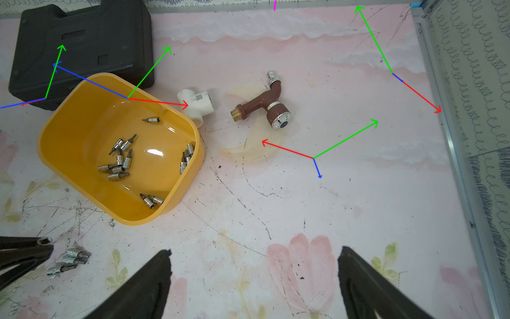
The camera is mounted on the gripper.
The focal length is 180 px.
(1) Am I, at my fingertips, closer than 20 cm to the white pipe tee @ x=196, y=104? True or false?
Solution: false
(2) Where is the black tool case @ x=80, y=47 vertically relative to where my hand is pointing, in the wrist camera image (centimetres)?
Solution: That's 10.7 cm up, gripper frame.
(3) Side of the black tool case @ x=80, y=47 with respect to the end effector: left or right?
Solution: My answer: left.
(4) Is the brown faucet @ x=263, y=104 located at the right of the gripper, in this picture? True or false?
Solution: true
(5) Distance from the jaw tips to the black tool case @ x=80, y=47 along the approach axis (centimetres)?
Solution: 30.2 cm in the pointing direction.
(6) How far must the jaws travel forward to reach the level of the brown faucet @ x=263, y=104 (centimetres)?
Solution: Approximately 26.2 cm.
